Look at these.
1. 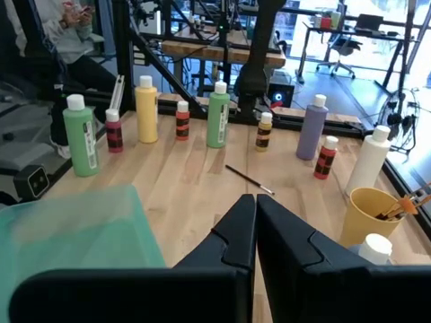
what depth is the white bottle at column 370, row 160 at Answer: Roughly 57.3 cm
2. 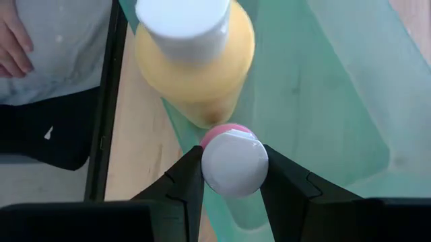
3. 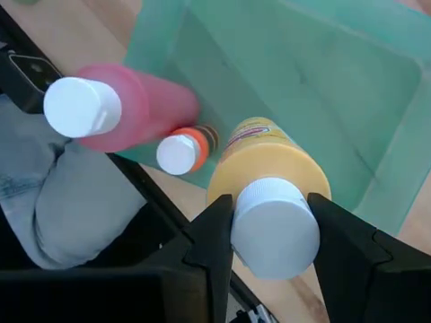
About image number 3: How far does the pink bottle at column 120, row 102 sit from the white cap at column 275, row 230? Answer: Roughly 10.8 cm
